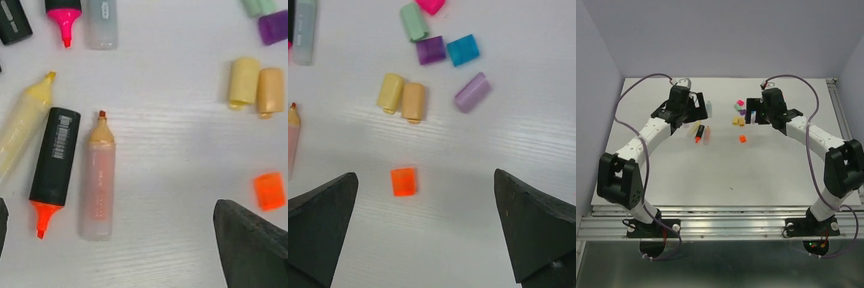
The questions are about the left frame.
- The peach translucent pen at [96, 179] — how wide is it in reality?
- 0.023 m
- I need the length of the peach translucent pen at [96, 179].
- 0.102 m
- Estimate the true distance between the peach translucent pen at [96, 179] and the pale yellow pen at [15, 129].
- 0.072 m
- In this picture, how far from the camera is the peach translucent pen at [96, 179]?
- 0.298 m
